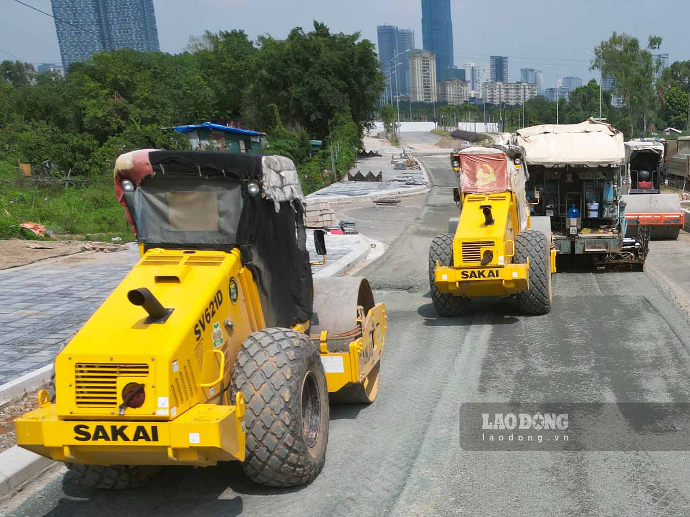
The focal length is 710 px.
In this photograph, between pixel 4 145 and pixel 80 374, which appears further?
pixel 4 145

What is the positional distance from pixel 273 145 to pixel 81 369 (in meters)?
41.4

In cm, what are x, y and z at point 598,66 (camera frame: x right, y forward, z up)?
(2496, 7017, 1897)

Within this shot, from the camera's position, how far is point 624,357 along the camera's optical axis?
8.49 meters

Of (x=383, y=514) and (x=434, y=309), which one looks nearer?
(x=383, y=514)

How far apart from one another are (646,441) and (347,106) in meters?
48.8

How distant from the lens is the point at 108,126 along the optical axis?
4727 centimetres

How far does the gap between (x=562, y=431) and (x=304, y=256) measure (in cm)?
280

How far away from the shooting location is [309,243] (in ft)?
60.5

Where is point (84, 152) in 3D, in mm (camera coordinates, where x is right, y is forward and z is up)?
(-15910, 42862, 6506)

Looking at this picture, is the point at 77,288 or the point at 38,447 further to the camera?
the point at 77,288

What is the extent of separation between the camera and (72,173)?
138 ft

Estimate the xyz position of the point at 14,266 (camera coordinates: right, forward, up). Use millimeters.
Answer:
(-7344, 15544, -175)

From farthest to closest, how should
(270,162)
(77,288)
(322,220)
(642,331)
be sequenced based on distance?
(322,220)
(77,288)
(642,331)
(270,162)

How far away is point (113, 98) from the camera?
49.0 m

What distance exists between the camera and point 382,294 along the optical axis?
1277cm

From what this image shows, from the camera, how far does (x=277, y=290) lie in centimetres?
590

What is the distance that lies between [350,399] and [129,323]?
2.94 metres

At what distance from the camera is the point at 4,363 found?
830 centimetres

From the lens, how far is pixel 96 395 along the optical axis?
4.36 m

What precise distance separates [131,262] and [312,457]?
11875mm

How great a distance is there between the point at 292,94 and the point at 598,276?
4092cm

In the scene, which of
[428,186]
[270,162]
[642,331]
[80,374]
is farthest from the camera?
[428,186]
